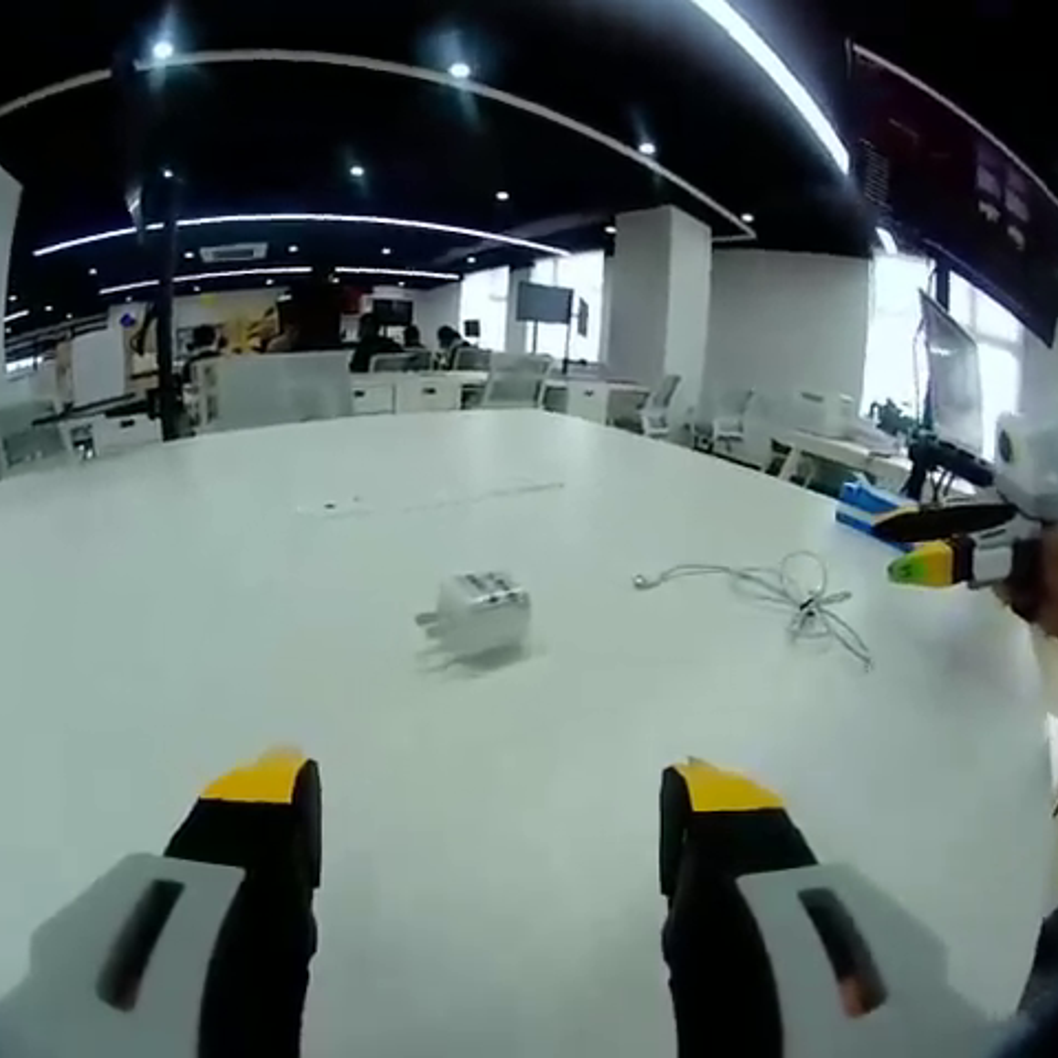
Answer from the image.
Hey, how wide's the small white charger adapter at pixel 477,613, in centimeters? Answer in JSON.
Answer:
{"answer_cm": 5.6}
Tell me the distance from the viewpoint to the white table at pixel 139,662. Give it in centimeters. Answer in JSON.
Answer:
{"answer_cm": 20.4}
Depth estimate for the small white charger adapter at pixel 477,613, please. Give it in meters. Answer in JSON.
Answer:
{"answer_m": 0.222}
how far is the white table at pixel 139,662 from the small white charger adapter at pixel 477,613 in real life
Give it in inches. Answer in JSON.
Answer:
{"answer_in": 7.6}
